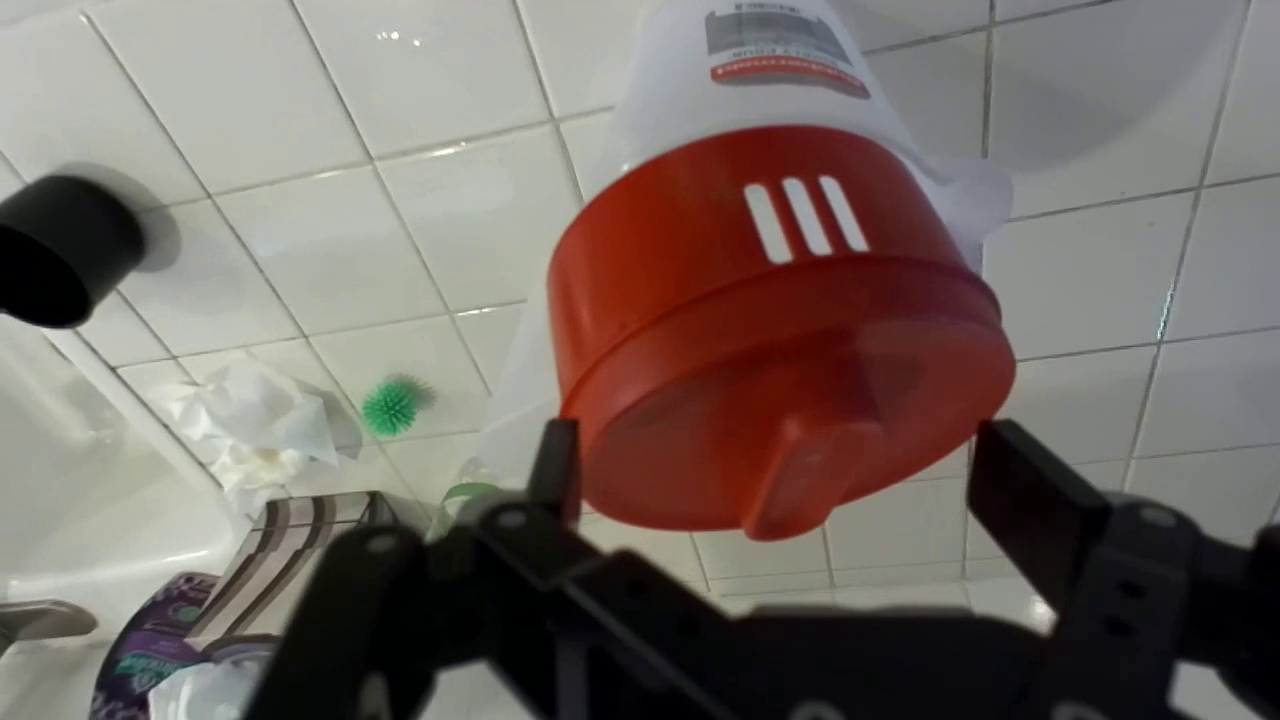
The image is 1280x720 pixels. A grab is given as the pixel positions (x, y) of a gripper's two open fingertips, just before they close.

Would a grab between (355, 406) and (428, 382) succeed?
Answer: Yes

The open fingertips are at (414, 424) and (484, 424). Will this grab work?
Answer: No

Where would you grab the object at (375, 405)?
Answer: [[358, 396], [431, 399]]

